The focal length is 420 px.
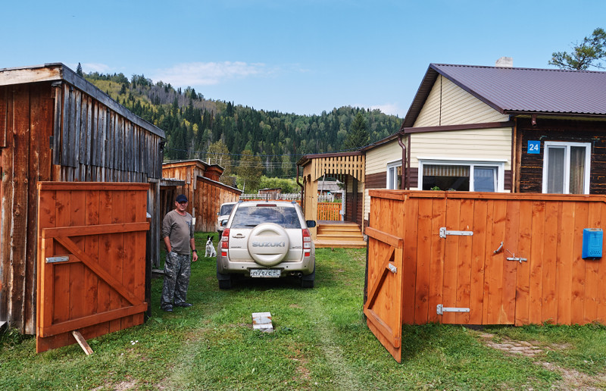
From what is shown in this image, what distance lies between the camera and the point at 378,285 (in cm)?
529

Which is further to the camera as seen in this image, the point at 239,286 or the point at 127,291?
the point at 239,286

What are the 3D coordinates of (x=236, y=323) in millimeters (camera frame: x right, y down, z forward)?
(-945, 1821, 5930)

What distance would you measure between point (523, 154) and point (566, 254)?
5.24 meters

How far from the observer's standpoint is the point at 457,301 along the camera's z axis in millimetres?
5680

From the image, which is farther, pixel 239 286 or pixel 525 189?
pixel 525 189

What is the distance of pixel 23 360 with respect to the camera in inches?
177

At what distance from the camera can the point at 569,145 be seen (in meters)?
10.5

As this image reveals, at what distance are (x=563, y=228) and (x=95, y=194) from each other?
6.33 m

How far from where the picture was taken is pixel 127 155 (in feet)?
26.9

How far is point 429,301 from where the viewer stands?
564 centimetres

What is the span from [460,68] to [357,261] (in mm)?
8378

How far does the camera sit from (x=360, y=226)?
655 inches

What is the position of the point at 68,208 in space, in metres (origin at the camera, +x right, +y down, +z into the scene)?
(-2.78, 0.15, 4.93)

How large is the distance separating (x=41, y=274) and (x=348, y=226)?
1263 centimetres

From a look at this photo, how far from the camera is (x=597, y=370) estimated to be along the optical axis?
4441 mm

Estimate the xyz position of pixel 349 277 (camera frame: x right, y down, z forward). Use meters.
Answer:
(1.08, 1.90, 9.62)

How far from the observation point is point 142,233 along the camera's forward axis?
5.80 meters

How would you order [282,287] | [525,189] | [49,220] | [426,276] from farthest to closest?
[525,189] > [282,287] > [426,276] > [49,220]

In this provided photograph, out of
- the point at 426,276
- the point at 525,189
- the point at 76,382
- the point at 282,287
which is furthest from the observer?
the point at 525,189

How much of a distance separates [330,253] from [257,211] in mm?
5909

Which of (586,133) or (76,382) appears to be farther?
(586,133)

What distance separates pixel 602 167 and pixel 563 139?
49.5 inches
